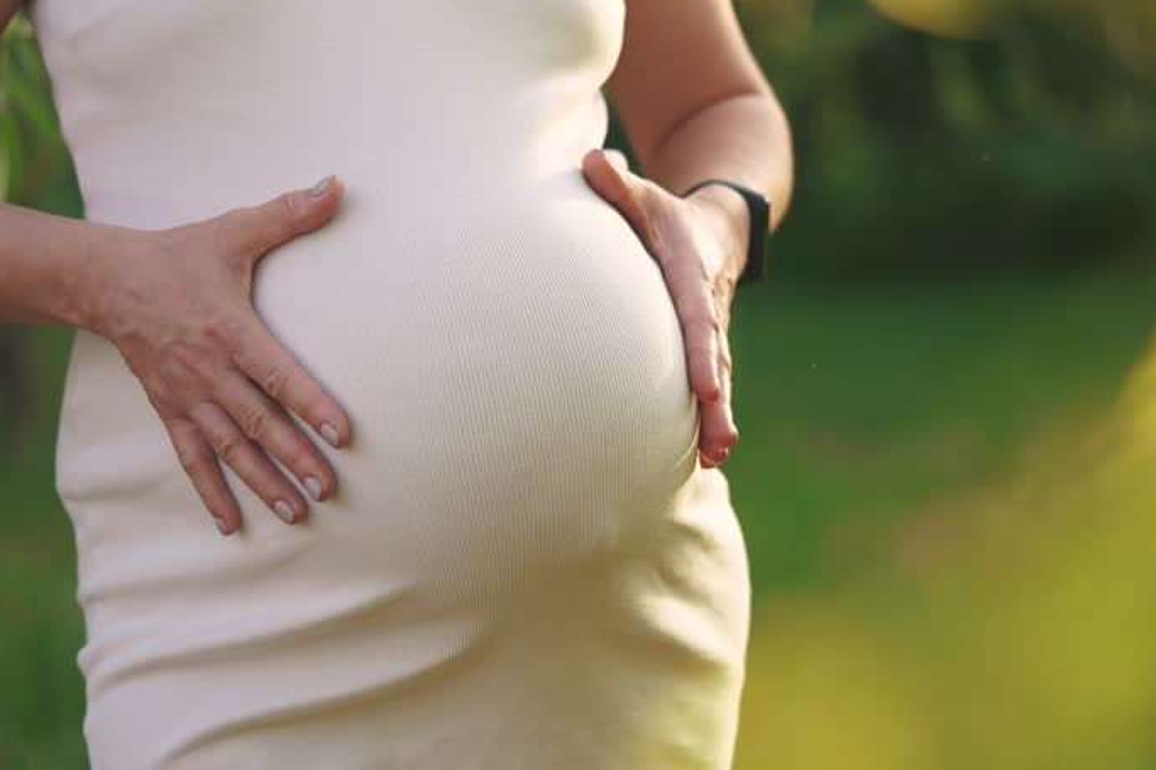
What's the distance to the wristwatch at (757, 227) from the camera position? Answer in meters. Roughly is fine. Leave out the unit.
1.3
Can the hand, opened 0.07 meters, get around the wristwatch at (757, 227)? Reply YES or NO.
YES
